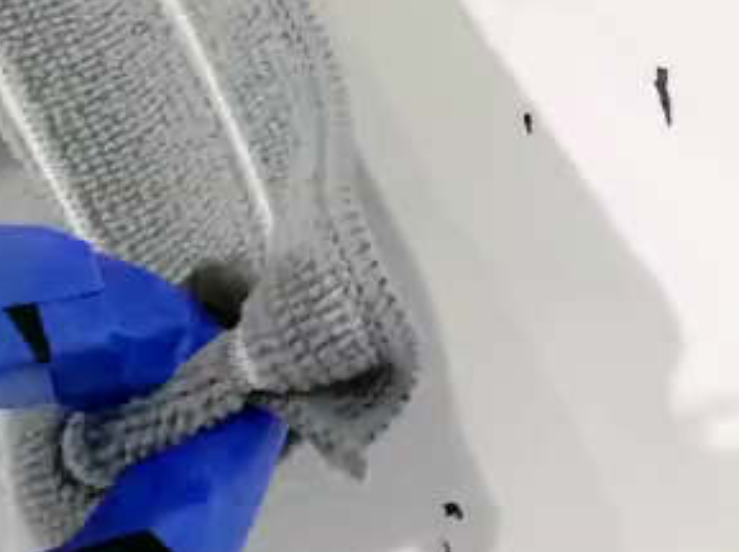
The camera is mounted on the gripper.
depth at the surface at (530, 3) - 179 mm
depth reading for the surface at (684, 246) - 181 mm
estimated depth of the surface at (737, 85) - 170 mm
